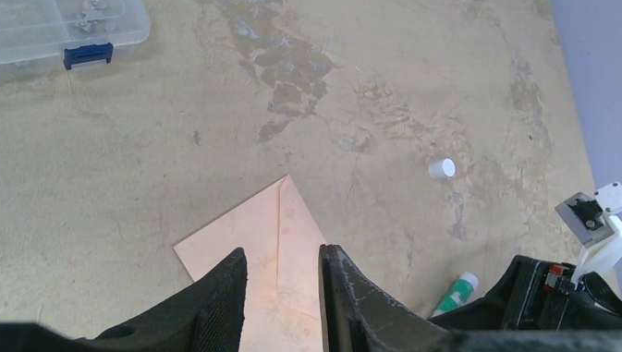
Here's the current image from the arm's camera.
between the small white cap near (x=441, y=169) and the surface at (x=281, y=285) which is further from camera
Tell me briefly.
It's the small white cap near (x=441, y=169).
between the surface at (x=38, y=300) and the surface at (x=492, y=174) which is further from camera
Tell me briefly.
It's the surface at (x=492, y=174).
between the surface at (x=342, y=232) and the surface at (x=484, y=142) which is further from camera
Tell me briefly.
It's the surface at (x=484, y=142).
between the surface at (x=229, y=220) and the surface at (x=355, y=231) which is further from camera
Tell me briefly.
It's the surface at (x=355, y=231).
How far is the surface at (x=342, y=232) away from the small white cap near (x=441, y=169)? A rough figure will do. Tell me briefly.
I'd say 14 cm.
